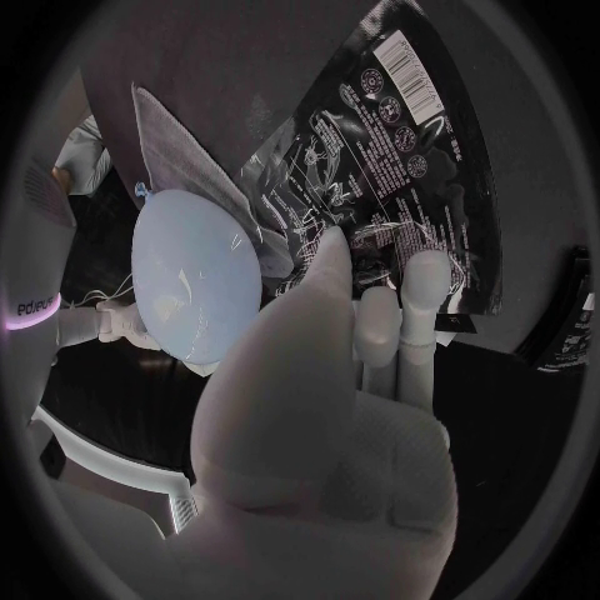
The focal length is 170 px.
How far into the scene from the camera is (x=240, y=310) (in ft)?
0.627

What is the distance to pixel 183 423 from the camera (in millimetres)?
1049

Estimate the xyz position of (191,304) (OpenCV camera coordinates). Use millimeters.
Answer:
(-117, 2, 158)

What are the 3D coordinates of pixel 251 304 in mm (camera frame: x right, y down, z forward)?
(-61, 3, 203)

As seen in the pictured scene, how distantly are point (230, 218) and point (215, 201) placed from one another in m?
0.028

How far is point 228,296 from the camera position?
179mm

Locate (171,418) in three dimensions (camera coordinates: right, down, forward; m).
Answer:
(-1.039, 0.748, 0.998)

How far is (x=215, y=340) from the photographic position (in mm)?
182

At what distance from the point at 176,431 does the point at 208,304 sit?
1.532 m

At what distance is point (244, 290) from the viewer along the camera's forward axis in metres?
0.193

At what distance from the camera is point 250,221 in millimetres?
198

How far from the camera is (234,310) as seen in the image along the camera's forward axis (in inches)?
7.32

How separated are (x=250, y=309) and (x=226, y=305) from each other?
0.103 ft

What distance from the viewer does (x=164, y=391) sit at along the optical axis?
0.968m

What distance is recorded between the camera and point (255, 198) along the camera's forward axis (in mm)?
158
